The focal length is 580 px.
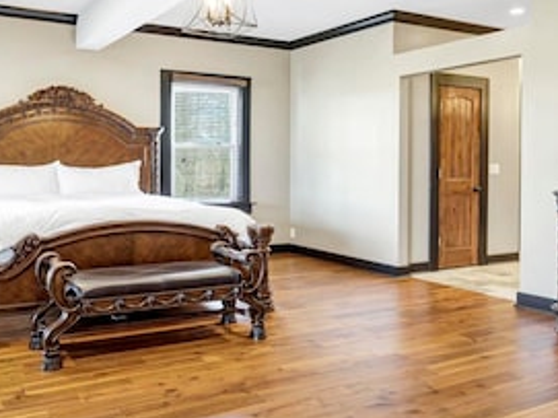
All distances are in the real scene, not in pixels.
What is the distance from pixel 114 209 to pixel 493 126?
4826 millimetres

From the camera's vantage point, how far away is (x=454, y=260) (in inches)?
267

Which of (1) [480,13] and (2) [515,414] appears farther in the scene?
(1) [480,13]

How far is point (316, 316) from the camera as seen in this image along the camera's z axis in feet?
14.7

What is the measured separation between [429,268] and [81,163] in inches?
152

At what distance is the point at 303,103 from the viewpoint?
7.33 metres

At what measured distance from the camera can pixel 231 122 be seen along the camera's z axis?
7165 mm

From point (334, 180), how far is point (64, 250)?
3.80 meters

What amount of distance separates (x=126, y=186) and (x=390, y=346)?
129 inches

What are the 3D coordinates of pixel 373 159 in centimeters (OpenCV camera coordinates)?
(99, -55, 635)

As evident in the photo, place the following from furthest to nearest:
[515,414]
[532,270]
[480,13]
1. [480,13]
2. [532,270]
3. [515,414]

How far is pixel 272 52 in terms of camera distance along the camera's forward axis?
7.32 m

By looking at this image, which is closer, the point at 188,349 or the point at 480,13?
the point at 188,349

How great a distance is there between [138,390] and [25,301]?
1.33m

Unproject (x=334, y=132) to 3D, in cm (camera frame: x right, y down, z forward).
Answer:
(63, -92, 689)

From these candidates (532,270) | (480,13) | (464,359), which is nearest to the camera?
(464,359)

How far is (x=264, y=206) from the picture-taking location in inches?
292

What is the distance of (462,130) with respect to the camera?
22.1 feet

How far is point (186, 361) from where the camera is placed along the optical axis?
3385 mm

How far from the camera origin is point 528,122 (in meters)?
4.87

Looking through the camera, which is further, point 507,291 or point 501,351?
point 507,291

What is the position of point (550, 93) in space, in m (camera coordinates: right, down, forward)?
(2.08, -0.91, 4.67)

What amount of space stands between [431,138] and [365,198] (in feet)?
3.09
